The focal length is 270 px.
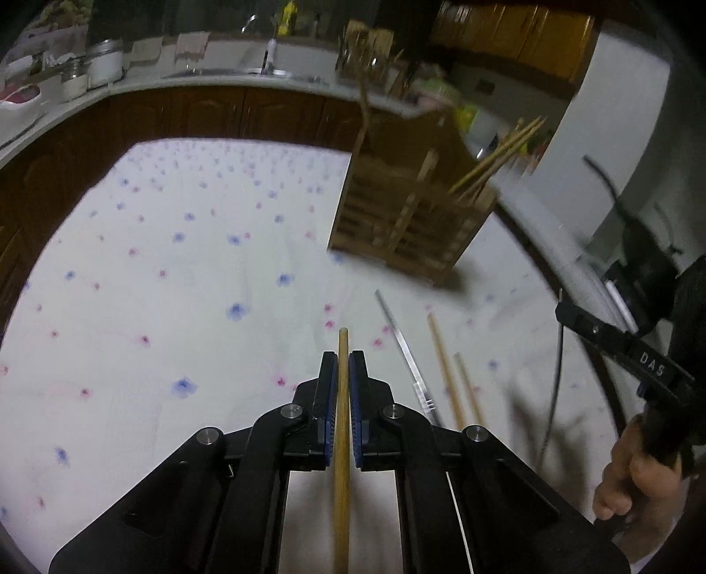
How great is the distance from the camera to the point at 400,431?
0.067 m

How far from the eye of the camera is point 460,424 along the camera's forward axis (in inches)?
8.01

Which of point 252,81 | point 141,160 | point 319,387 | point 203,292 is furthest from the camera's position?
point 252,81

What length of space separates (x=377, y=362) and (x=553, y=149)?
988 mm

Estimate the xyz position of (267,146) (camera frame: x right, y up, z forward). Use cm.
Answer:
(-14.1, 27.9, 46.6)

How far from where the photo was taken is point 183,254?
9.66 inches

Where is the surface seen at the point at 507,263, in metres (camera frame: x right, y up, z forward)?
(0.293, 0.046, 0.410)

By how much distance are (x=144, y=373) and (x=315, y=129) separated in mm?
1231

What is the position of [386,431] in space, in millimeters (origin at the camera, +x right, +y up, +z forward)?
(13, -40, 70)

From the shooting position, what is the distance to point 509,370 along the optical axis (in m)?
0.259

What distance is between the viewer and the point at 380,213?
10.37 inches

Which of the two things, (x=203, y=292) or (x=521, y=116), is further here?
(x=521, y=116)

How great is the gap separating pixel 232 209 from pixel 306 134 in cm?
100.7

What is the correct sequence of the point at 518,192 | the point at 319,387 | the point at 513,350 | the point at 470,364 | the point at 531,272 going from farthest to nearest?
the point at 518,192, the point at 531,272, the point at 513,350, the point at 470,364, the point at 319,387

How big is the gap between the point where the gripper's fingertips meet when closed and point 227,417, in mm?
101

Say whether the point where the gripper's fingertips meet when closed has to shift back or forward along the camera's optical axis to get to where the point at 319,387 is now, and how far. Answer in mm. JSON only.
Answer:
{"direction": "back", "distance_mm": 43}

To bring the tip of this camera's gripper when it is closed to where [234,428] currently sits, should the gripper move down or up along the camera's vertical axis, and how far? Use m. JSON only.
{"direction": "down", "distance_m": 0.061}

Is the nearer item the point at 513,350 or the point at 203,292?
the point at 203,292

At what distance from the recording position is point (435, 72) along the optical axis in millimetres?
1317

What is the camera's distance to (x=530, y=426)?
0.213 meters

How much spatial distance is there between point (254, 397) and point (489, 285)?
335 millimetres

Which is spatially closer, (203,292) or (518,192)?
(203,292)

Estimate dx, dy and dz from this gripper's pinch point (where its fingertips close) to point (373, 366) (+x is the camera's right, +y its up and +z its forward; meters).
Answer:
(0.029, -0.030, 0.095)

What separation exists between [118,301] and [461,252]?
1.150ft

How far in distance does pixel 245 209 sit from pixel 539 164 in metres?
0.987

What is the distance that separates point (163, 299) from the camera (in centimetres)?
20.7

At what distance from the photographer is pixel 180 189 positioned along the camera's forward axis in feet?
1.030
